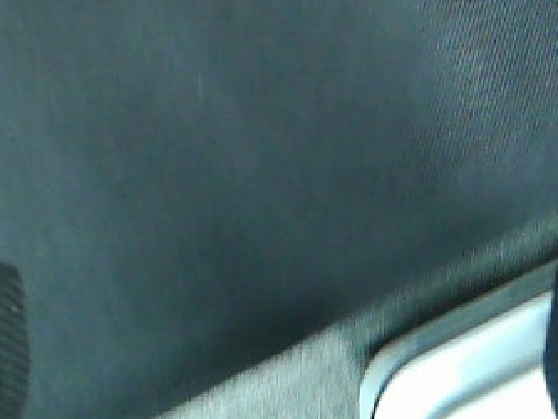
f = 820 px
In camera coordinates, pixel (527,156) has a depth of 13.8 inches.
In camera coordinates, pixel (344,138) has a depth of 13.8 inches.
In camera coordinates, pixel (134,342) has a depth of 13.7 inches.
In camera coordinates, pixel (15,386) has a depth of 4.7 inches.
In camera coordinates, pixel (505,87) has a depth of 13.8 inches.
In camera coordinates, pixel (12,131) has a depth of 13.8 inches.
